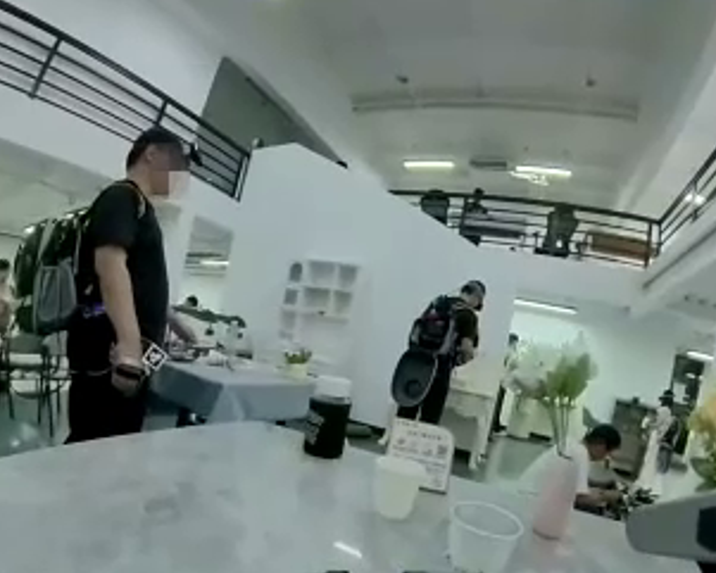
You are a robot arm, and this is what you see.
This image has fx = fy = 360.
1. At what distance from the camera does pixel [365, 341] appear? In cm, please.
393.0 cm
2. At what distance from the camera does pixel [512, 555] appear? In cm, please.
34.0 cm
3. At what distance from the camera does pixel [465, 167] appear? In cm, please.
666.2 cm
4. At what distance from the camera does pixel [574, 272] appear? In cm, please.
468.4 cm
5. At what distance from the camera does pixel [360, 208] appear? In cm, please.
444.2 cm
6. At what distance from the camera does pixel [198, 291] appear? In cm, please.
486.5 cm
